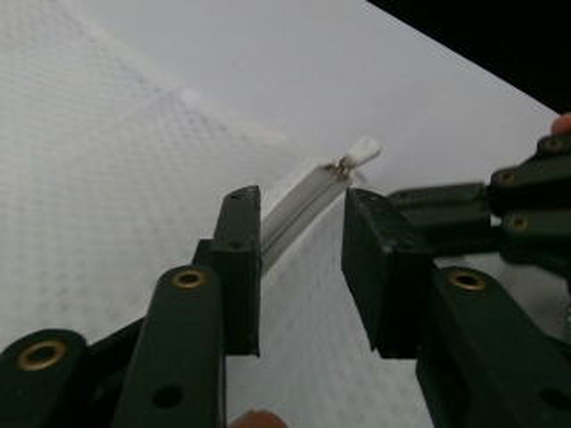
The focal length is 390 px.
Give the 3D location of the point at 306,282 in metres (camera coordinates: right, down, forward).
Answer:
(0.009, 0.031, 0.173)

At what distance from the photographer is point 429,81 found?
1.003 ft

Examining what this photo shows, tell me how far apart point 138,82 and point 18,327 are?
0.471 feet

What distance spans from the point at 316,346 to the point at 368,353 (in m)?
0.02

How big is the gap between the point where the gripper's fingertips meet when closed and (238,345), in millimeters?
42

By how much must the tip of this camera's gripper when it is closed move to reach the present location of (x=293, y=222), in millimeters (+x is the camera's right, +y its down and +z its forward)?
(0, -4, 59)

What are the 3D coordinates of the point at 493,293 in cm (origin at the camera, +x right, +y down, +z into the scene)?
(3.7, 1.4, 7.1)

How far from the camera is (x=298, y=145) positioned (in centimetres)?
22.8

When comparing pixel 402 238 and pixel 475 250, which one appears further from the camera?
pixel 475 250

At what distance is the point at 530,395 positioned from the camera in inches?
2.01

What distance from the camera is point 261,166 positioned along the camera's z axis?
0.21 meters

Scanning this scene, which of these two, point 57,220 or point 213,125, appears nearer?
point 57,220

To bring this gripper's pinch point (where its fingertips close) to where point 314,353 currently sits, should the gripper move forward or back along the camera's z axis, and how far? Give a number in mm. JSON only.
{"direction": "forward", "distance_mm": 43}

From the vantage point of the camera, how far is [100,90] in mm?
205

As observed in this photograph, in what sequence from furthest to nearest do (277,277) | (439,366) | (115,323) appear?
(277,277) > (115,323) > (439,366)

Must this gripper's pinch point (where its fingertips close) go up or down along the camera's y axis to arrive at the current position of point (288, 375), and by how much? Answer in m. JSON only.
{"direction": "down", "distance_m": 0.054}

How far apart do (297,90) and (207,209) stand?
0.385 feet

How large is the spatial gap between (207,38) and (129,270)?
0.18 m

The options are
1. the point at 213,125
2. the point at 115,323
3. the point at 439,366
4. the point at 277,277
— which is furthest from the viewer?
the point at 213,125

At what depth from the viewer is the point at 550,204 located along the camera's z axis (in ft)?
0.49

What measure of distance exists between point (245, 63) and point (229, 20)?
1.92 inches

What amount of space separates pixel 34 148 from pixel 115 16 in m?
0.12

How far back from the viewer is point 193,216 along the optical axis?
0.18m

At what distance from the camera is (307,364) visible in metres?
0.15

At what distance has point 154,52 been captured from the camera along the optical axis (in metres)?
0.24

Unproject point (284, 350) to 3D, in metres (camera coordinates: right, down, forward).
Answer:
(-0.001, 0.054, 0.152)

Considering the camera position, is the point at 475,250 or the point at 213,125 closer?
the point at 475,250
